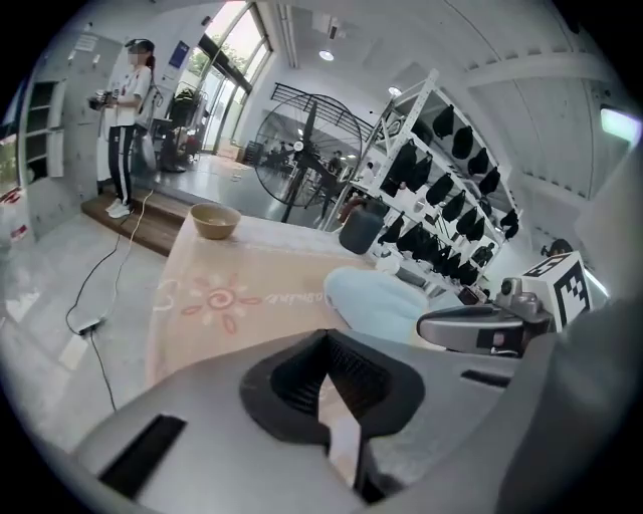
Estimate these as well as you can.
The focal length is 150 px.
**Report the depth value at pixel (x=233, y=160). Answer in mm. A rough figure will do. Just the number.**
3741

**Report the depth value at pixel (x=239, y=169). Answer in mm. A rough figure will do. Just the number.**
3203

**Report the depth value at pixel (x=256, y=239). Answer in mm. A rough figure will do. Just the number.**
380

